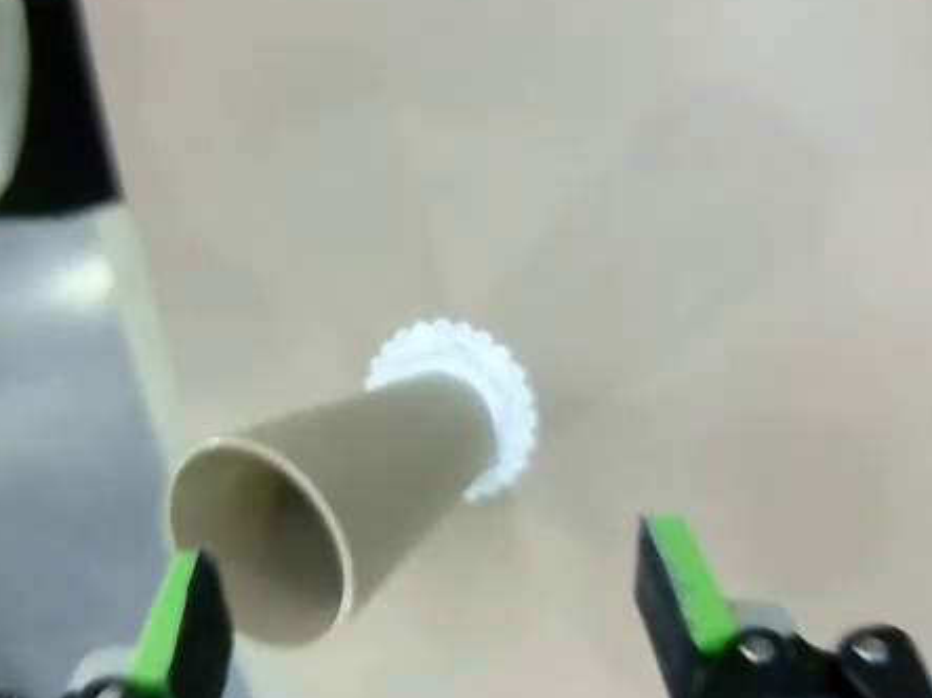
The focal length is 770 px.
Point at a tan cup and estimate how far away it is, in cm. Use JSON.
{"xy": [253, 503], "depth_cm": 31.8}
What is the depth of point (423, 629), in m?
0.42
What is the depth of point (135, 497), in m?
1.83
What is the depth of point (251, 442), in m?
0.25
